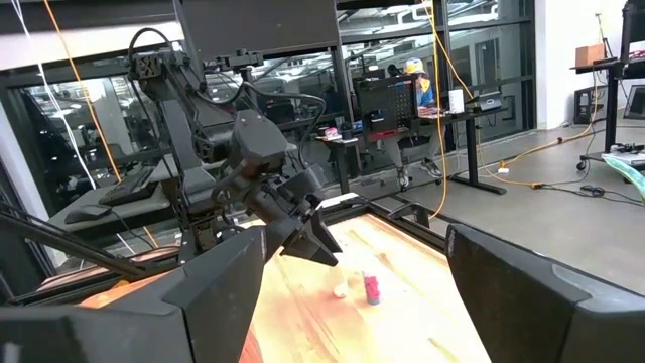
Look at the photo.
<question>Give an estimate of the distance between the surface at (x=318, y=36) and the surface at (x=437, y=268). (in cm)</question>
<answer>I get 323cm.</answer>
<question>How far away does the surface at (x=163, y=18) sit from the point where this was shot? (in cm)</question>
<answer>Maybe 273cm.</answer>
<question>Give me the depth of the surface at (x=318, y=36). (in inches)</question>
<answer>Maybe 130in.</answer>
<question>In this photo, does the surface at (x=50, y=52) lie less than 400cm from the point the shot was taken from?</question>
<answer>Yes.</answer>
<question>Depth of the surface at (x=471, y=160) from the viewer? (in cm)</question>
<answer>The surface at (x=471, y=160) sits about 325cm away.</answer>
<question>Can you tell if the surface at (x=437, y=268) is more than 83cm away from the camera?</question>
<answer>No.</answer>
